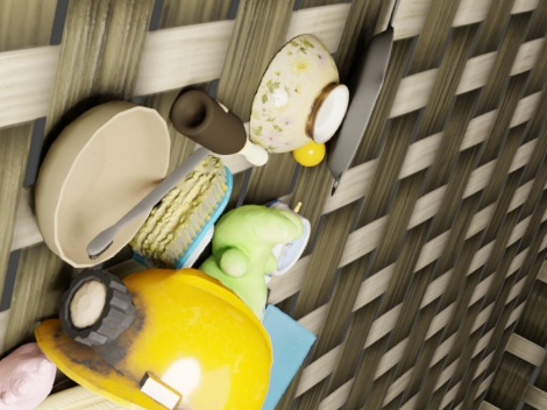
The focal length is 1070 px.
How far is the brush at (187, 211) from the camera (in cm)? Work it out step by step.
Opposite edges: (222, 160), (146, 265)
True size parallel to the image plane ≈ 13.5 cm
Apparent size = √((222 − 146)² + (265 − 160)²) = 130 px
Distance = focal length × true size ÷ apparent size = 1070 × 13.5 ÷ 130 = 111.1 cm
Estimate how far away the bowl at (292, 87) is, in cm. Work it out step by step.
Opposite edges: (298, 35), (298, 149)
True size parallel to the image plane ≈ 12.9 cm
Apparent size = 149 − 35 = 114 px
Distance = focal length × true size ÷ apparent size = 1070 × 12.9 ÷ 114 = 121.1 cm
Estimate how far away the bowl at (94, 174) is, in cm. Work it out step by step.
Opposite edges: (140, 105), (66, 263)
True size parallel to the image plane ≈ 15.2 cm
Apparent size = √((140 − 66)² + (263 − 105)²) = 174 px
Distance = focal length × true size ÷ apparent size = 1070 × 15.2 ÷ 174 = 93.5 cm
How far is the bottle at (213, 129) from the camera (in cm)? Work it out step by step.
Opposite edges: (175, 98), (265, 164)
True size parallel to the image plane ≈ 11.5 cm
Apparent size = √((265 − 175)² + (164 − 98)²) = 112 px
Distance = focal length × true size ÷ apparent size = 1070 × 11.5 ÷ 112 = 109.9 cm
